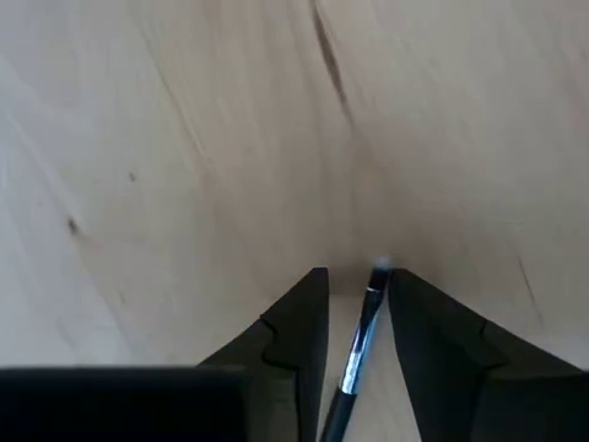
Measure the straight-line distance from the surface at (373, 323) to the surface at (282, 213). Measure in metres. A rough figure will do. -> 0.04 metres.
Measure the straight-line distance from the surface at (431, 258) to the surface at (188, 298). Measure in metres. A rough figure will do. -> 0.06 metres.
Measure the straight-line distance from the surface at (100, 123) to the surface at (273, 284). Measure in metres. A rough figure will do. -> 0.06 metres.
Where along the depth axis is the surface at (373, 323), counting from the camera in metres? A rough figure will do. -> 0.10 metres.
Compute the depth of the surface at (273, 284) in camera coordinates. Measure in metres. A rough figure will do. -> 0.11 metres.
